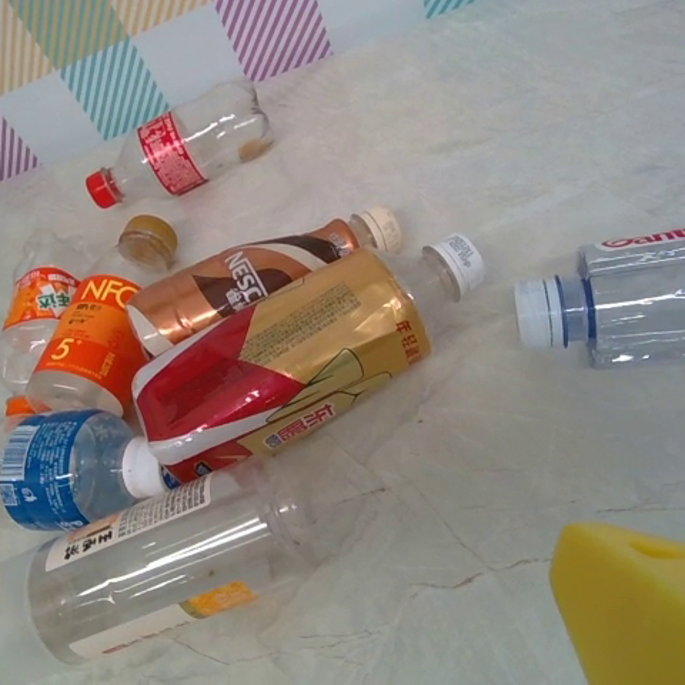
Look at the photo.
Moving the loose brown cap at (147, 236) away from the photo's centre by pulling: which side is the puller on, right or left? -> left
If two balls were rolled at equal speed straight from the camera, one to the white label at (129, 628) and one to the loose brown cap at (147, 236), which object would be hit first, the loose brown cap at (147, 236) or the white label at (129, 628)? -> the white label
